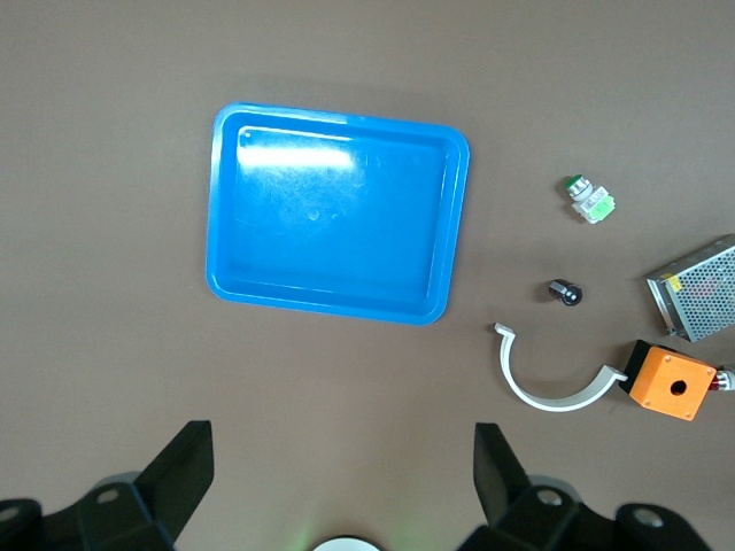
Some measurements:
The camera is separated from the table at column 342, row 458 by 27.0 in.
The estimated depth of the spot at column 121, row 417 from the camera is 27.0 in.
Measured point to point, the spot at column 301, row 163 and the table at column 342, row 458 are 17.5 in apart.
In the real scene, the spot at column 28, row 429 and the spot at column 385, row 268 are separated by 24.4 in, point to point.
